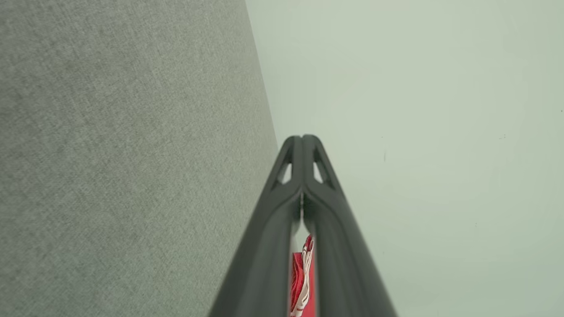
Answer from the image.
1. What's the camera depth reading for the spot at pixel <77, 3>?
That's 135 millimeters.
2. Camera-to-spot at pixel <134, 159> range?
The spot at pixel <134, 159> sits about 178 millimeters away.
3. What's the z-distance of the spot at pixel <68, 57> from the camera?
The camera is 134 millimeters from the spot at pixel <68, 57>.
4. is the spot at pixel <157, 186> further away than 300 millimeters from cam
No
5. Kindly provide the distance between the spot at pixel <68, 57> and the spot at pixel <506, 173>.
I get 781 millimeters.
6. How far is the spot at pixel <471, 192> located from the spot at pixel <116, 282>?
Roughly 741 millimeters.
